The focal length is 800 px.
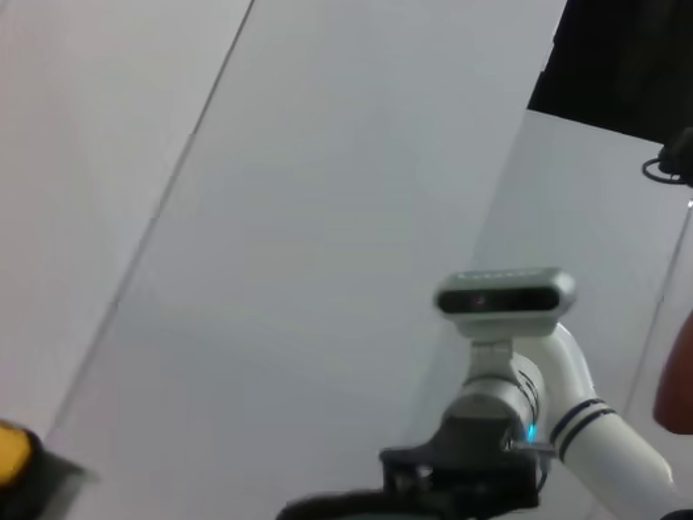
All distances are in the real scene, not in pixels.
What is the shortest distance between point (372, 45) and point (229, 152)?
24.2 cm

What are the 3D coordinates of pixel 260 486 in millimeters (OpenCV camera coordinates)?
(-103, 271, 947)

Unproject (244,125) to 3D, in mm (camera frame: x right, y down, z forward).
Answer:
(-134, -177, 1052)

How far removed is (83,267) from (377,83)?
450mm

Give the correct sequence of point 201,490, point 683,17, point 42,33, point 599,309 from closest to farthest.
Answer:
point 42,33 → point 201,490 → point 599,309 → point 683,17

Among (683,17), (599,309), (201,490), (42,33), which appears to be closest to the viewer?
(42,33)

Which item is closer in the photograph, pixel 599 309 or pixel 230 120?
pixel 230 120

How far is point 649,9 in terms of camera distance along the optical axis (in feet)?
12.336

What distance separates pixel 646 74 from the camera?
12.083 ft

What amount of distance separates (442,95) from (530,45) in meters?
0.137

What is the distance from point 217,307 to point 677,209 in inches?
42.79

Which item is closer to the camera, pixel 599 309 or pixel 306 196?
pixel 306 196

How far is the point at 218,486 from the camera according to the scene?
3.104ft

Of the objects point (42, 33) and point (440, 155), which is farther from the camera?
point (440, 155)

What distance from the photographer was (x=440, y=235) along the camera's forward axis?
3.371 feet

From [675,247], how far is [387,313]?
0.894 metres

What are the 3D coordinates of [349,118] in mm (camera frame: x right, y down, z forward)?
(4, -186, 1059)

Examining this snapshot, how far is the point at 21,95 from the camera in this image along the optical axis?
0.736m

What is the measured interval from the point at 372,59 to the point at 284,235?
26.9 centimetres

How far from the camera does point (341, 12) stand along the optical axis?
1.096 metres

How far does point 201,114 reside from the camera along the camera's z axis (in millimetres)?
1052

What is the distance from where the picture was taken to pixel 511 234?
1.691 metres

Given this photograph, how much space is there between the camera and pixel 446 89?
107.2 centimetres
